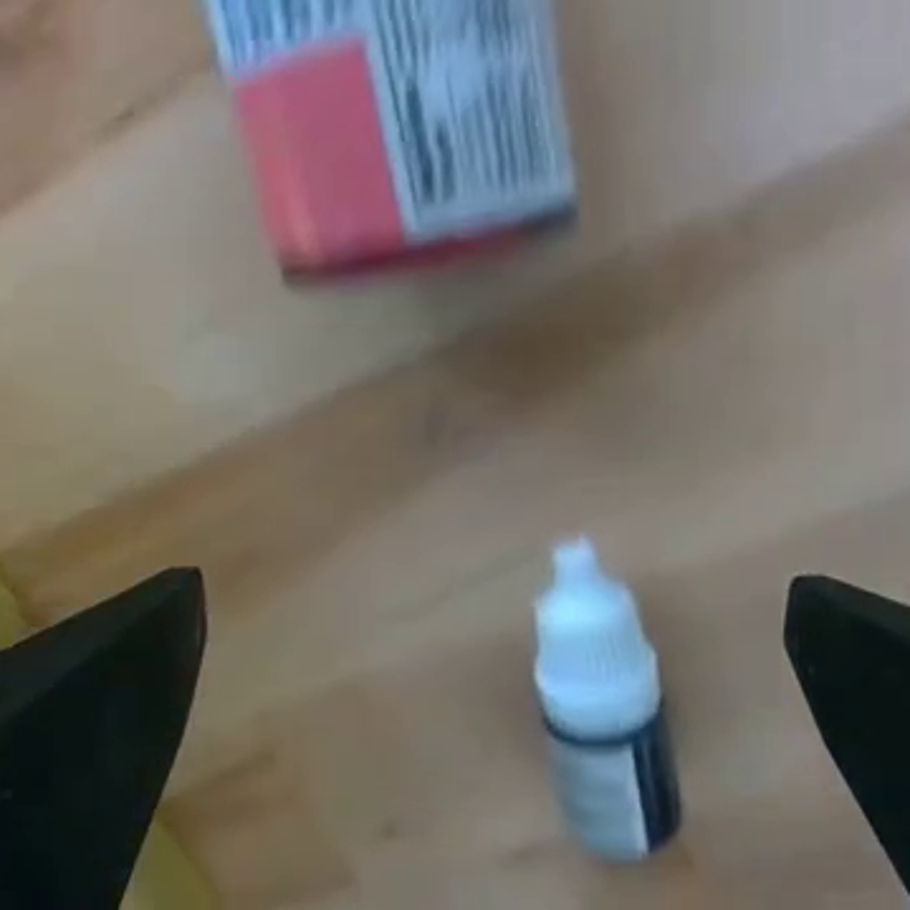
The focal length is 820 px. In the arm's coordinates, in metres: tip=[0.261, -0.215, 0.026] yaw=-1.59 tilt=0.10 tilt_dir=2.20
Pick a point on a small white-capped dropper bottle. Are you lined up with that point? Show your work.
Small white-capped dropper bottle: pixel (600, 716)
Going straight down, the gripper lands at: (500, 532)
Offset right in the image ~ 0.015 m
Offset up in the image ~ -0.019 m
Image right, in the arm's axes = (cos(yaw), sin(yaw)) = (cos(-1.59), sin(-1.59)) = (-0.019, -1.000)
Image up, in the arm's axes = (-sin(yaw), cos(yaw)) = (1.000, -0.019)
Move = offset right * image right + offset up * image up = 0.015 * (-0.019, -1.000) + (-0.019) * (1.000, -0.019) = (-0.019, -0.015) m
New position = tip + move = (0.261, -0.215) + (-0.019, -0.015) = (0.242, -0.230) m
Distance to move = sqrt((-0.019)**2 + (-0.015)**2) = 0.024 m
Lined up (within 0.02 m)? 0.024 >= 0.02, so no
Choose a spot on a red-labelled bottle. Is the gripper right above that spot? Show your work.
Red-labelled bottle: pixel (398, 115)
Going straight down, the gripper lands at: (500, 532)
Offset right in the image ~ -0.011 m
Offset up in the image ~ 0.061 m
Image right, in the arm's axes = (cos(yaw), sin(yaw)) = (cos(-1.59), sin(-1.59)) = (-0.019, -1.000)
Image up, in the arm's axes = (-sin(yaw), cos(yaw)) = (1.000, -0.019)
Move = offset right * image right + offset up * image up = -0.011 * (-0.019, -1.000) + 0.061 * (1.000, -0.019) = (0.061, 0.010) m
New position = tip + move = (0.261, -0.215) + (0.061, 0.010) = (0.322, -0.205) m
Distance to move = sqrt(0.061**2 + 0.010**2) = 0.062 m
Lined up (within 0.02 m)? 0.062 >= 0.02, so no
